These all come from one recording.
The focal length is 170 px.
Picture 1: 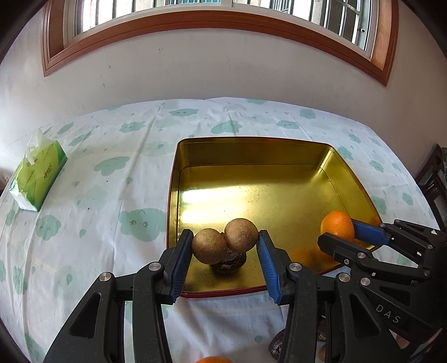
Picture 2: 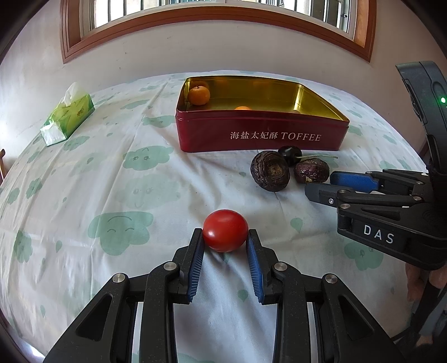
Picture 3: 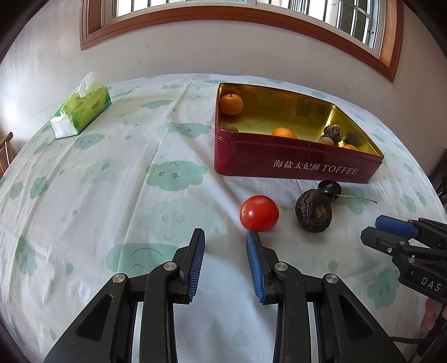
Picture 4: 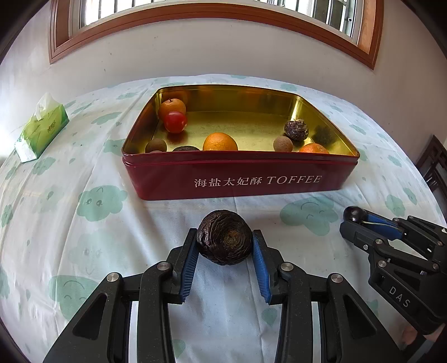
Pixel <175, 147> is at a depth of 7.8 inches.
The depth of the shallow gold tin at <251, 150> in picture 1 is 9.0 inches.
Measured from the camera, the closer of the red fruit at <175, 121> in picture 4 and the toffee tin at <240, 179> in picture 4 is the toffee tin.
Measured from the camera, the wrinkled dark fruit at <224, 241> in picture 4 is 4.0 inches away.
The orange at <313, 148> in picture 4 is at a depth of 6.6 inches.
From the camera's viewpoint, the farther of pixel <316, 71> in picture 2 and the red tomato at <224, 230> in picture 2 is pixel <316, 71> in picture 2.
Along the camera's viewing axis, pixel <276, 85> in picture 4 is 16.9 inches out.
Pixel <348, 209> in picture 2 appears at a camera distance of 3.2 inches.
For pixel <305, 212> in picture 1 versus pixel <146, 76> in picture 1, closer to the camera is pixel <305, 212> in picture 1.
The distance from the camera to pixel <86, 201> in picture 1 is 7.3 inches.
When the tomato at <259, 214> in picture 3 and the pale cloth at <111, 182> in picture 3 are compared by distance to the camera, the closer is the tomato.
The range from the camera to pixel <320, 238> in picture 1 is 5.2 inches.
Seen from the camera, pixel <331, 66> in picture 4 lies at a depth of 19.4 inches.
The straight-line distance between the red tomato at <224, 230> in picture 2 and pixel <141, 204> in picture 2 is 3.4 inches.
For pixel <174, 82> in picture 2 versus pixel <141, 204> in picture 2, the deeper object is pixel <174, 82> in picture 2.
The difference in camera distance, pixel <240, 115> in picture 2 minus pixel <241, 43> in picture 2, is -13.0 inches.
